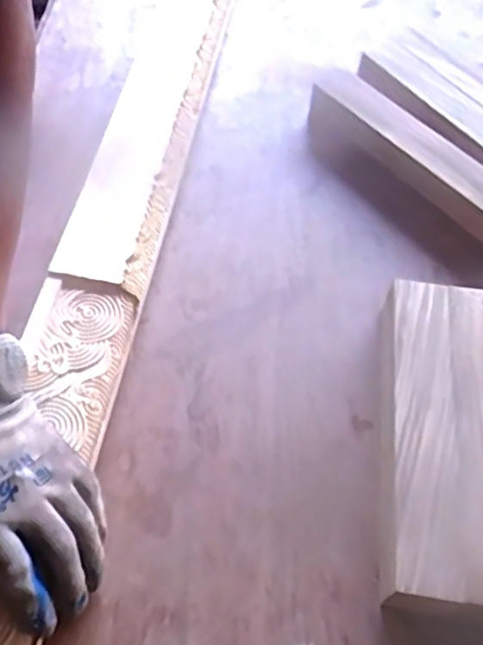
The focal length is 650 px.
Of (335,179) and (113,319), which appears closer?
(113,319)

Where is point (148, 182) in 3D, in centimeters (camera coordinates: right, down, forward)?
(-8.7, -13.0, 60.1)

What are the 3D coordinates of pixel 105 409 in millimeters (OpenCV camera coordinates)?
(-104, 66, 479)

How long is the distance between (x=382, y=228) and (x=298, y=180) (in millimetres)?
100

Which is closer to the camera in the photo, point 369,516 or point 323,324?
point 369,516

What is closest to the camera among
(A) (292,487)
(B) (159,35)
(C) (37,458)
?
(C) (37,458)

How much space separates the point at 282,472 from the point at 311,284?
182 millimetres

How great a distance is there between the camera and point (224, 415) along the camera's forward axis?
520 millimetres

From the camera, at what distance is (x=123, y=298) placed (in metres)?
0.533

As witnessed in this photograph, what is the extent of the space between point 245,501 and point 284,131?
416 mm

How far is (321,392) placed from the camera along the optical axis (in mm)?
545

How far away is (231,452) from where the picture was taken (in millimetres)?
507

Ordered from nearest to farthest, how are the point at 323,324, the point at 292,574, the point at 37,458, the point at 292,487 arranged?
1. the point at 37,458
2. the point at 292,574
3. the point at 292,487
4. the point at 323,324

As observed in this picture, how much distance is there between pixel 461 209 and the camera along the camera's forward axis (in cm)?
62.5

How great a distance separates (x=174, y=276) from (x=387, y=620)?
32.8cm

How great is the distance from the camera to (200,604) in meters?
0.433

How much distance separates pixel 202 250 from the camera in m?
0.619

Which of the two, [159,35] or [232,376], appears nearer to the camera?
[232,376]

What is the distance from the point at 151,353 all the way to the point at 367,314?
18.8 cm

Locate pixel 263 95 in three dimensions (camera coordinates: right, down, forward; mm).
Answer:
(23, -261, 766)

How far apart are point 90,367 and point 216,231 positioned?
21.4 cm

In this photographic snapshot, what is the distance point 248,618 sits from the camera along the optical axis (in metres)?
0.428

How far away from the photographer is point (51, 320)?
0.509 meters
